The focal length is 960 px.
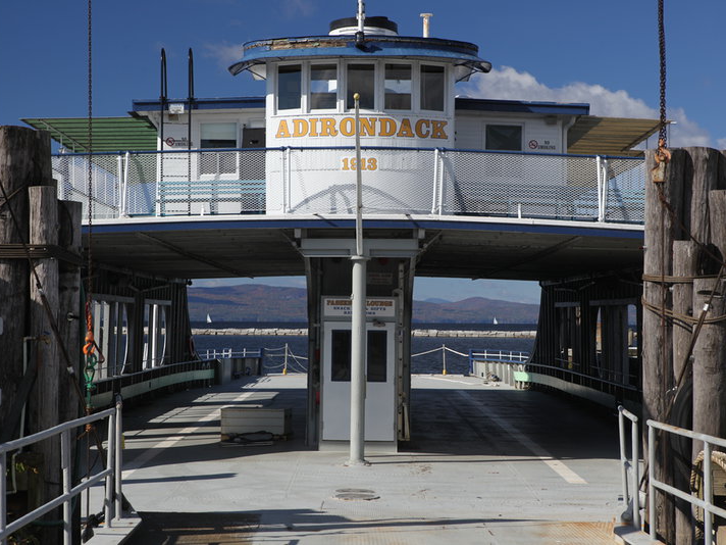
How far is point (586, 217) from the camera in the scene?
1609cm

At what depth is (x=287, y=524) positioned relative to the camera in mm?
10834

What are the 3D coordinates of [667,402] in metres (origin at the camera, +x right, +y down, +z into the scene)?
(2.95, 1.26, 9.30)

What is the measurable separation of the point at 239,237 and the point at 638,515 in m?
9.95

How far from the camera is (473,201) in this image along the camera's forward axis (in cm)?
1614

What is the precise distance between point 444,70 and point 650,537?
10.8m

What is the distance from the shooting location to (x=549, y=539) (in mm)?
10121

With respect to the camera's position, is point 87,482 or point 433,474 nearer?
point 87,482

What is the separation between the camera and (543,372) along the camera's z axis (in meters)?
32.8

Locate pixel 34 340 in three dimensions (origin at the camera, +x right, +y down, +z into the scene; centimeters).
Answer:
(-288, 59, 839)

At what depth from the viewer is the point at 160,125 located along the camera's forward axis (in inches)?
778

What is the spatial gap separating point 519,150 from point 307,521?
11.2 m

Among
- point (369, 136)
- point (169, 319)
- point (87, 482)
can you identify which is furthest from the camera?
point (169, 319)

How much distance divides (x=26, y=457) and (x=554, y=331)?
25.4m

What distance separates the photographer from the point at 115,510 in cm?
996

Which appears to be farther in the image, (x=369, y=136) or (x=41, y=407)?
(x=369, y=136)

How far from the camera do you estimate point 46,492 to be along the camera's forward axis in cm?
844

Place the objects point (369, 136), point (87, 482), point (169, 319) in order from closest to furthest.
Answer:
point (87, 482)
point (369, 136)
point (169, 319)

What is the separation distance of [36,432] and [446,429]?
1317 cm

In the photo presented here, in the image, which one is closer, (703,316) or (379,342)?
(703,316)

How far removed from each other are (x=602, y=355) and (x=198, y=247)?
40.3 ft

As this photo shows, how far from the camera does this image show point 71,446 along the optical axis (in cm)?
904

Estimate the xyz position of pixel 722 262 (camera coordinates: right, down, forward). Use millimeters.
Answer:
(3392, -91, 9054)
